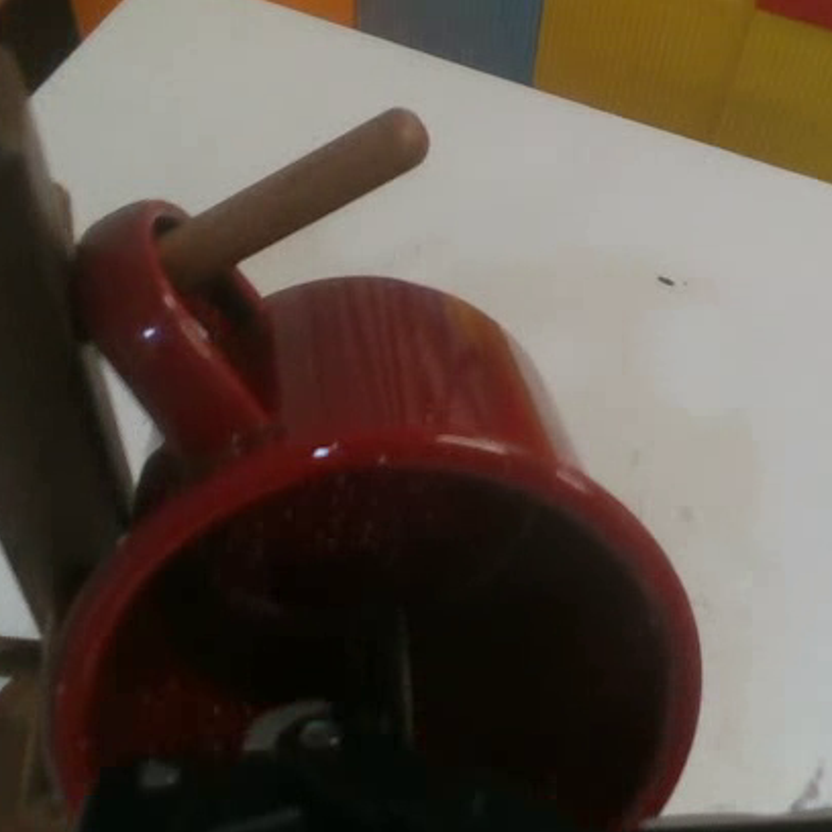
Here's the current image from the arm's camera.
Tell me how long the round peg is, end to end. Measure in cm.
4.5 centimeters

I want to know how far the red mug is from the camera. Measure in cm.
23.6 centimeters

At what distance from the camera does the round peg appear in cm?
18.0 centimeters

